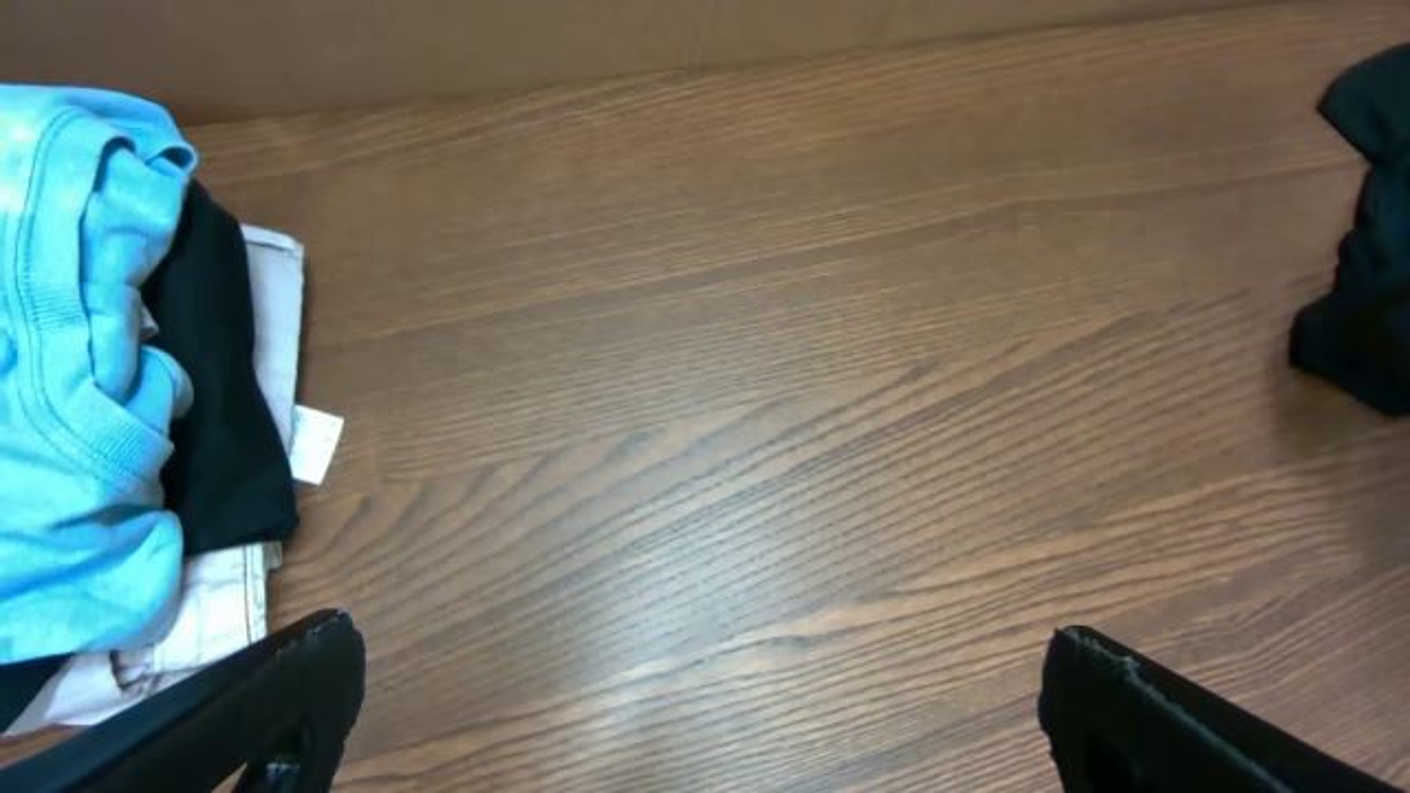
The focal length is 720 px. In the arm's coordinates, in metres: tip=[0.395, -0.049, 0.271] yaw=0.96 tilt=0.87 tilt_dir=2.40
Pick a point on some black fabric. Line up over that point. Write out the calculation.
Black fabric: pixel (228, 481)
Going straight down, the gripper lands at: (615, 689)
Offset right in the image ≈ -0.169 m
Offset up in the image ≈ 0.076 m
Image right, in the arm's axes = (cos(yaw), sin(yaw)) = (cos(0.96), sin(0.96)) = (0.574, 0.819)
Image up, in the arm's axes = (-sin(yaw), cos(yaw)) = (-0.819, 0.574)
Move = offset right × image right + offset up × image up = -0.169 × (0.574, 0.819) + 0.076 × (-0.819, 0.574) = (-0.159, -0.095) m
New position = tip + move = (0.395, -0.049) + (-0.159, -0.095) = (0.236, -0.144) m
Distance to move = √((-0.159)² + (-0.095)²) = 0.185 m
Lined up to begin with (within 0.02 m)? 0.185 ≥ 0.02, so no
